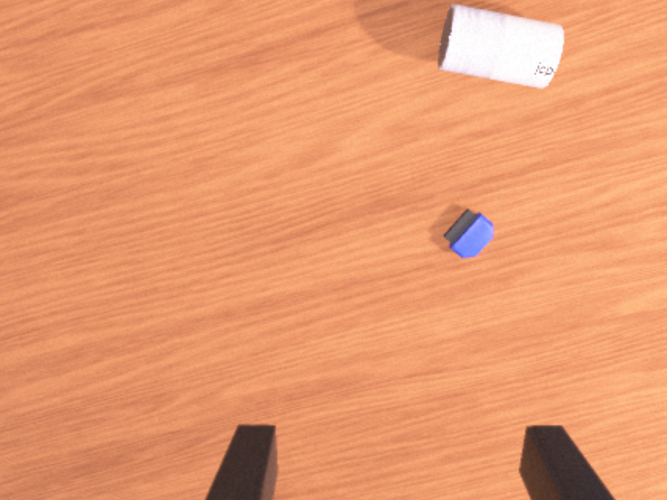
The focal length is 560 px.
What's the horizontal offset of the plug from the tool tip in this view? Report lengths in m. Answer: right: 0.068 m
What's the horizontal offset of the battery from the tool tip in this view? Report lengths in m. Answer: right: 0.071 m
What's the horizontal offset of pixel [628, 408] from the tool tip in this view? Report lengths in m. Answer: right: 0.205 m
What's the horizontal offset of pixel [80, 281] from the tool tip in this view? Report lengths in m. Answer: left: 0.191 m
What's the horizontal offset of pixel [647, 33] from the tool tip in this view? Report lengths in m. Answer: right: 0.166 m
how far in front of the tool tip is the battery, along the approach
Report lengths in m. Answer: 0.244 m
